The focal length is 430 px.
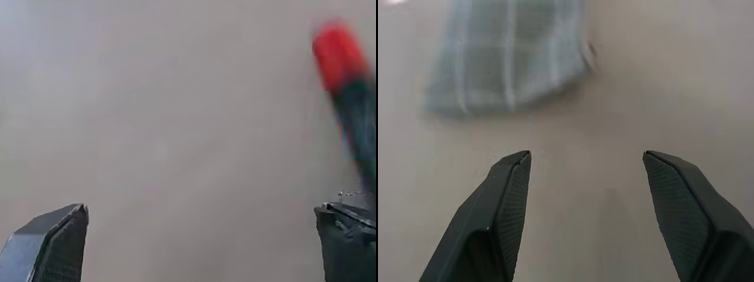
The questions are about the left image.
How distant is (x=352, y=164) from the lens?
0.17 metres

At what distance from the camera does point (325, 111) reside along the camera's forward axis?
19.1 cm

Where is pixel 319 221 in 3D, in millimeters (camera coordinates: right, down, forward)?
(31, 19, 102)

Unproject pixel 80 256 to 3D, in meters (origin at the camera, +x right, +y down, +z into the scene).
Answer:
(-0.024, 0.025, 0.092)

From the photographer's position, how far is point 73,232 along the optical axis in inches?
3.44

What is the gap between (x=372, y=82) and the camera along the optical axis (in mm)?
190

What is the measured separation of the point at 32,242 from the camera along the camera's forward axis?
0.07 metres

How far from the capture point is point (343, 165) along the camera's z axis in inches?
6.82

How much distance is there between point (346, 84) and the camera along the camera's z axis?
19.0 centimetres

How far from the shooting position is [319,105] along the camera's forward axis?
193 mm

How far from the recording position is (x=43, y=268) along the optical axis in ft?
0.22

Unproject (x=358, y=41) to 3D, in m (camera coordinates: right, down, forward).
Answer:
(0.080, -0.046, 0.210)
